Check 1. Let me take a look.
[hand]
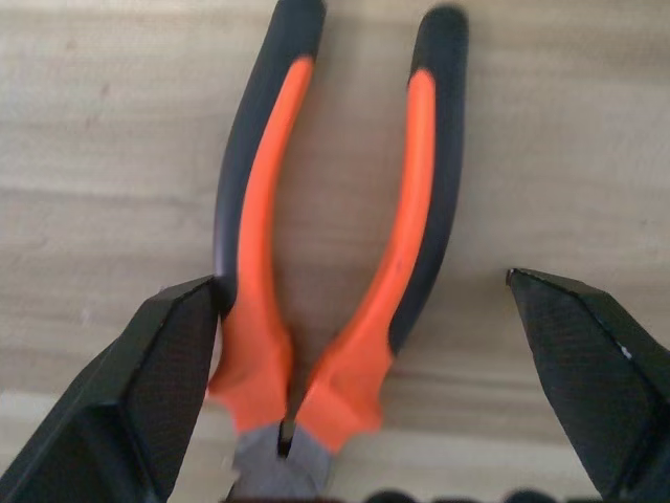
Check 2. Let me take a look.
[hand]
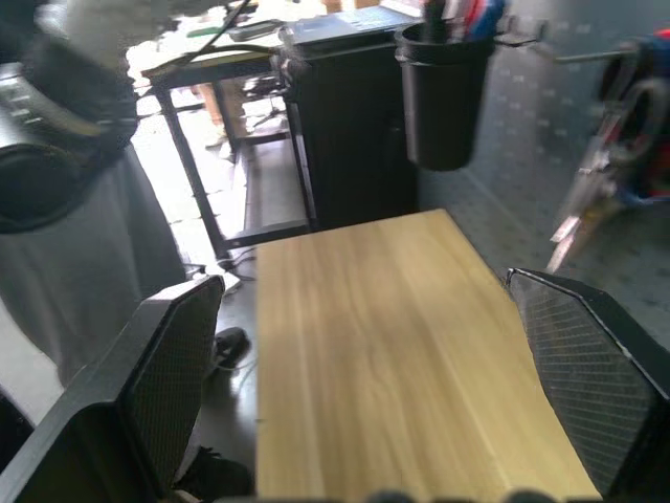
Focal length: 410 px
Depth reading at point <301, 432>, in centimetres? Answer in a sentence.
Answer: The depth of point <301, 432> is 35.3 centimeters.
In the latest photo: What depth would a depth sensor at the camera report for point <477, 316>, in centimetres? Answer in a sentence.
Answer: Point <477, 316> has a depth from the camera of 43.5 centimeters.
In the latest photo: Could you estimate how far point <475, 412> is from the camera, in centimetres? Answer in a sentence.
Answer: Point <475, 412> has a depth from the camera of 35.1 centimeters.
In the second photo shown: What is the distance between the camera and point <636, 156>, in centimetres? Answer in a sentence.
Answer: Point <636, 156> is at a depth of 22.1 centimeters.
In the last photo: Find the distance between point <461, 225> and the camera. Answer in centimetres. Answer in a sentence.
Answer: The camera is separated from point <461, 225> by 59.3 centimeters.
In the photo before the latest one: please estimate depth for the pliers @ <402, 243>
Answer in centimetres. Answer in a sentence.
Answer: The distance between the lens and the pliers @ <402, 243> is 8.8 centimeters.
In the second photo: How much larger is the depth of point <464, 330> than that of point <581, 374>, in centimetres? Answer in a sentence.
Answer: With point <581, 374> set to zero depth, point <464, 330> sits at 34.8 centimeters.
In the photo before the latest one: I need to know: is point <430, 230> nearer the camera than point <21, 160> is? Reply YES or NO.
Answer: YES
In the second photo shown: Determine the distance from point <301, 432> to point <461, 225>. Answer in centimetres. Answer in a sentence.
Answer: The segment joining point <301, 432> and point <461, 225> has a length of 37.6 centimeters.
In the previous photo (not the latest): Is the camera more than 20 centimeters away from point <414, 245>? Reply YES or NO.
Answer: NO
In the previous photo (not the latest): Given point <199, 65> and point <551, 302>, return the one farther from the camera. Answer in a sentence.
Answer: Given point <199, 65> and point <551, 302>, the farther one from the lens is point <199, 65>.
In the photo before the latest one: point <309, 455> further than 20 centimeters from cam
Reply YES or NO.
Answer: NO
